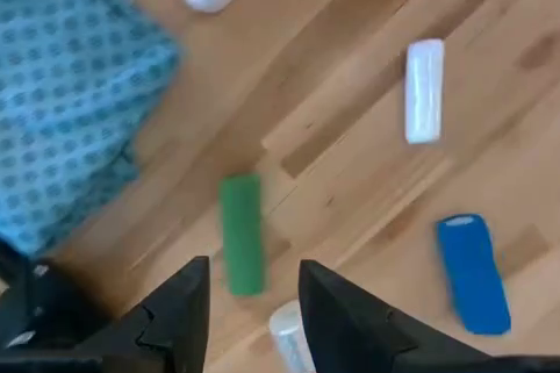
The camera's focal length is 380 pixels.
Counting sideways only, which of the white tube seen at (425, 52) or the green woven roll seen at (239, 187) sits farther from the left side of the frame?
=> the white tube
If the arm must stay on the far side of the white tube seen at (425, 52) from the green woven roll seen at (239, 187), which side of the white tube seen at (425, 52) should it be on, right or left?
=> right
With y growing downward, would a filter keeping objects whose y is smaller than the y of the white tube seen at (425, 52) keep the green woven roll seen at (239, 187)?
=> no
